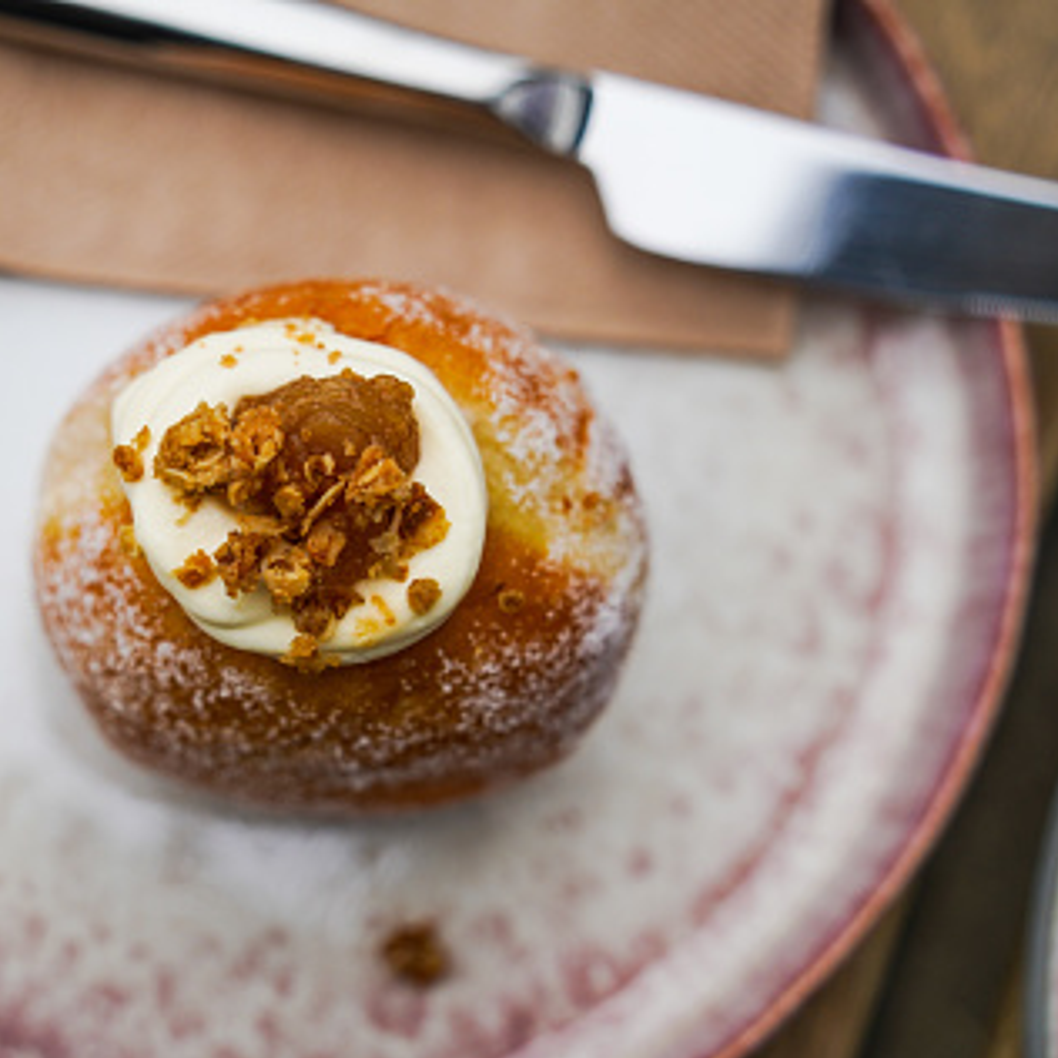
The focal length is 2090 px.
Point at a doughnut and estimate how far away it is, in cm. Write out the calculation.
Position in the image: (343, 550)
Endpoints: (41, 537), (644, 564)
Apparent span = sqrt((644 - 41)**2 + (564 - 537)**2) = 604 px
Actual span ~ 8.0 cm
Distance from the camera = focal length * actual span / apparent span = 2090 * 8.0 / 604 = 27.7 cm
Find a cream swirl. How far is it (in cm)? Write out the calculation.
Position in the image: (215, 520)
Endpoints: (132, 383), (470, 584)
Apparent span = sqrt((470 - 132)**2 + (584 - 383)**2) = 393 px
Actual span ~ 5.0 cm
Distance from the camera = focal length * actual span / apparent span = 2090 * 5.0 / 393 = 26.6 cm
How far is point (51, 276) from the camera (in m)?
0.336
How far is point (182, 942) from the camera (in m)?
0.331
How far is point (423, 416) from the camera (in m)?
0.268
